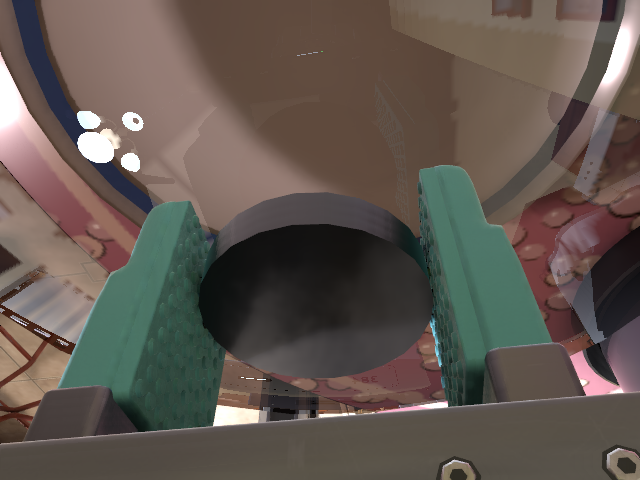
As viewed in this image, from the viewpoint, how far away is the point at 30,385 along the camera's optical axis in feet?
5.515

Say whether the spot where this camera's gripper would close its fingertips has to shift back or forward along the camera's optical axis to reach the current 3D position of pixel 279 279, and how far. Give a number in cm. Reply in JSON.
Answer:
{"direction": "back", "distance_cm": 2.2}

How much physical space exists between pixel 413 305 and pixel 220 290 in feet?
0.138

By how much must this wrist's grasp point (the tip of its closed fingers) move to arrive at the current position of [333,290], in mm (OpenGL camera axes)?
(4, -10, 20)

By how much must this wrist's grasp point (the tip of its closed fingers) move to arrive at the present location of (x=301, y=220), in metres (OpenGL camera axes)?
(-0.002, 0.005, 0.031)

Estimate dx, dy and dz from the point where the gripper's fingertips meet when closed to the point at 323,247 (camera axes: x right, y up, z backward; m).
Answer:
(0.002, 0.000, 0.028)

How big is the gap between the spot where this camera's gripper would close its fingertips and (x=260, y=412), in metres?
0.802

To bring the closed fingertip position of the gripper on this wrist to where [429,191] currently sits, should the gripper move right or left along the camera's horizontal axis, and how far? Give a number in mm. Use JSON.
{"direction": "right", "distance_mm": 24}

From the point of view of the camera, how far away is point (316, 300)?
0.114m

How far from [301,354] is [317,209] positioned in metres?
0.042

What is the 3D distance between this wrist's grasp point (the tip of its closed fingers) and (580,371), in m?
0.346

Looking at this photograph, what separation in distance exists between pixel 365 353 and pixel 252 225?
0.148 feet

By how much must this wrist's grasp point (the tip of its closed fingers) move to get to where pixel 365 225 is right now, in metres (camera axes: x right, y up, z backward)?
(0.010, 0.004, 0.030)

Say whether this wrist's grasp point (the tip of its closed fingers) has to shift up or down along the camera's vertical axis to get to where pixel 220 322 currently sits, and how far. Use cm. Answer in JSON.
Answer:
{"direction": "down", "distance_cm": 1.8}

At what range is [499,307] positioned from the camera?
0.083 meters

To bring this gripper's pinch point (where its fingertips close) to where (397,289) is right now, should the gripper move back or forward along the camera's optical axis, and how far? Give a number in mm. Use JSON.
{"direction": "back", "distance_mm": 20}

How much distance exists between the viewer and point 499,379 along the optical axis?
72mm

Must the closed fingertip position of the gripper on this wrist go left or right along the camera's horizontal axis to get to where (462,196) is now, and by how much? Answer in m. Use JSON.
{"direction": "right", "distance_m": 0.030}

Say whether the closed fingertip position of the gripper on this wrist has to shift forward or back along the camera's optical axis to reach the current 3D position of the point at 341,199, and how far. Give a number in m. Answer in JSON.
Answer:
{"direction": "back", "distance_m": 0.025}

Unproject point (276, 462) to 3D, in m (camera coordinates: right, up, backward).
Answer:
(-0.005, -0.027, -0.063)
